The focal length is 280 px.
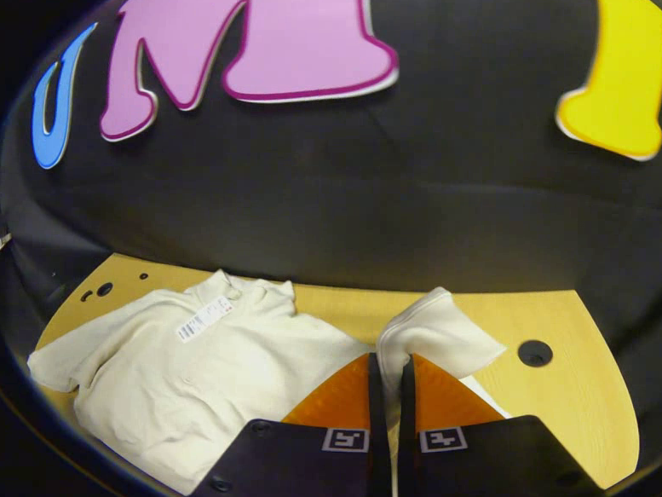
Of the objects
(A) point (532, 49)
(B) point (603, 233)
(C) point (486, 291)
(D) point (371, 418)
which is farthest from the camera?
(C) point (486, 291)

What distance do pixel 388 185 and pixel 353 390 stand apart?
219mm

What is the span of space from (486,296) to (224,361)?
413 mm

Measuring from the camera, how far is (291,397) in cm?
27.2

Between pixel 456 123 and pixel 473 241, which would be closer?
pixel 456 123

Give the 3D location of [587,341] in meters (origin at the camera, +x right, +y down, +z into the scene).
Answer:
(0.369, 0.172, 0.249)

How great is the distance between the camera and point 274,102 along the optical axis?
21.1cm

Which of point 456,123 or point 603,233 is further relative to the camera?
point 603,233

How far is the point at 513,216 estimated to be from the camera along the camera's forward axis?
26.0 cm

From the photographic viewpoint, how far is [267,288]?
1.524ft

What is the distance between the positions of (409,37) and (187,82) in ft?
0.699

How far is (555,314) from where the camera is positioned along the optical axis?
0.313 metres

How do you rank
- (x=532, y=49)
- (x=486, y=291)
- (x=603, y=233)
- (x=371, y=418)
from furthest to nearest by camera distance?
(x=486, y=291), (x=603, y=233), (x=532, y=49), (x=371, y=418)

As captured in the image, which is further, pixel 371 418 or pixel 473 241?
pixel 473 241

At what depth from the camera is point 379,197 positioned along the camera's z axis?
278mm

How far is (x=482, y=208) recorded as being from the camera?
261 millimetres

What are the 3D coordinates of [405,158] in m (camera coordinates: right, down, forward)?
(0.067, -0.097, 0.237)

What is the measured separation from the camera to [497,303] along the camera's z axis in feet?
1.197

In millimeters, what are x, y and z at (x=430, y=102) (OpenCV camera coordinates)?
(79, -142, 191)

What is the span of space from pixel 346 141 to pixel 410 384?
0.733 ft

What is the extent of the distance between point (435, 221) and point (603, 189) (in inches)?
9.06

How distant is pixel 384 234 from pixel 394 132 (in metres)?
0.140

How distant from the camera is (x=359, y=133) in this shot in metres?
0.225
